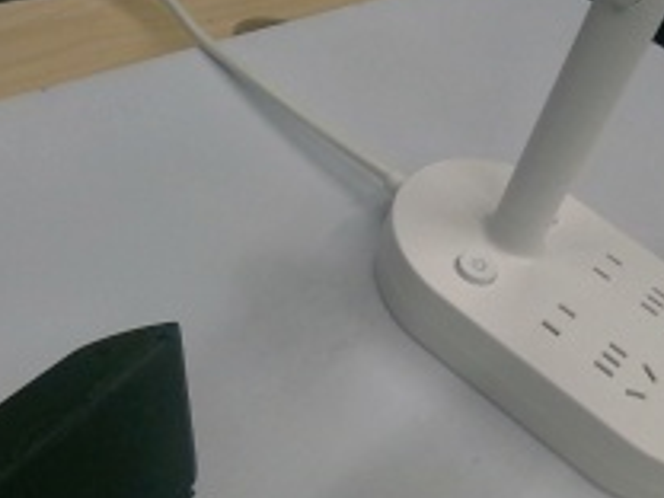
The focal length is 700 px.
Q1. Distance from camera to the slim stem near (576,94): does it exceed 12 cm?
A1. yes

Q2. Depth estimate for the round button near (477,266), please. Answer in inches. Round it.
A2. 10 in

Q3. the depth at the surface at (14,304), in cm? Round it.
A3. 26 cm

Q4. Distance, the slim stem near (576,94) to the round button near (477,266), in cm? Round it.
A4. 7 cm

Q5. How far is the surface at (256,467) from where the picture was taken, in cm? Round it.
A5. 23 cm

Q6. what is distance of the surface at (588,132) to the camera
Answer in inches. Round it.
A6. 9 in

